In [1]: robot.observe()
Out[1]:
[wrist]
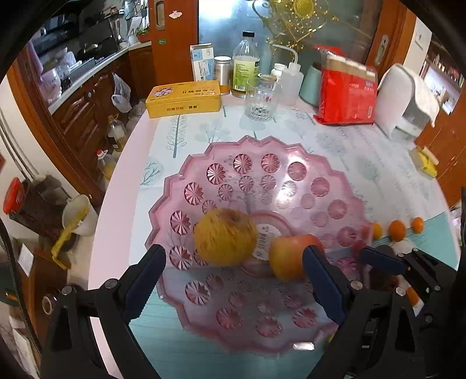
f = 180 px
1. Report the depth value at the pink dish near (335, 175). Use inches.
9.2
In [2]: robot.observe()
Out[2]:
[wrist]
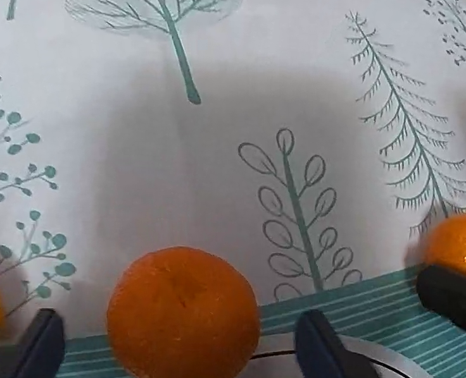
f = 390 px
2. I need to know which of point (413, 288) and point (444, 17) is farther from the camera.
point (444, 17)
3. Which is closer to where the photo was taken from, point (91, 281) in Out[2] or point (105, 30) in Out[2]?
point (91, 281) in Out[2]
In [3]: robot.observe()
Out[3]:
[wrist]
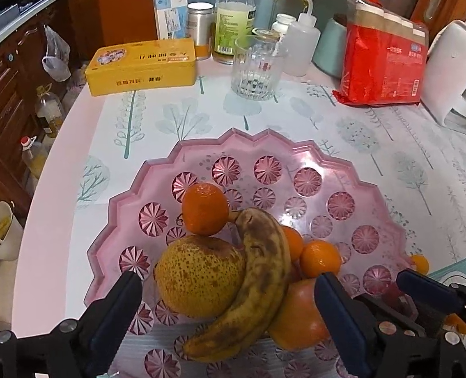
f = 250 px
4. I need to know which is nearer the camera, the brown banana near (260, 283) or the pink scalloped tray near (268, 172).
brown banana
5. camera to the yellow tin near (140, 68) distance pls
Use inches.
13.8
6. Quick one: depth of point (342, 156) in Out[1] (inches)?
14.2
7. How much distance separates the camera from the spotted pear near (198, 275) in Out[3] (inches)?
6.4
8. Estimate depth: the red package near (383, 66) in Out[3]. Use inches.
14.5
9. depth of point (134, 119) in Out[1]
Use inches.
56.4
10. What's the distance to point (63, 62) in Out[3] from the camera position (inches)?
46.4
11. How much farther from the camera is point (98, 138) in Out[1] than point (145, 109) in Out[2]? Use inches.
34.5
